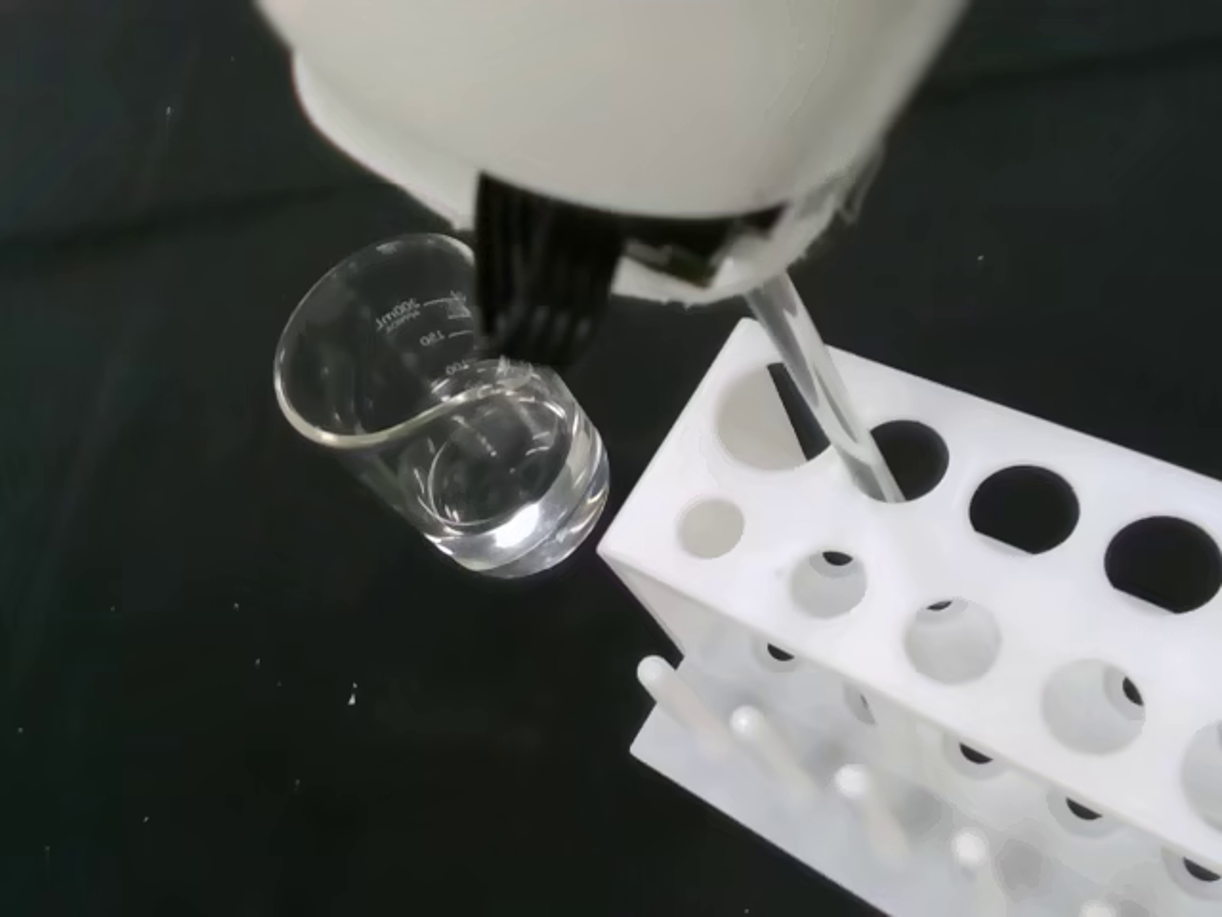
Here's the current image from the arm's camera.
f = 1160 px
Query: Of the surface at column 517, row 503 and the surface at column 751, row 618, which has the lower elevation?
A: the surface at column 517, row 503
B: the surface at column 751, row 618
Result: A
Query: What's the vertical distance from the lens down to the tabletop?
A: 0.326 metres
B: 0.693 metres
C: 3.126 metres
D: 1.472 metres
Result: A
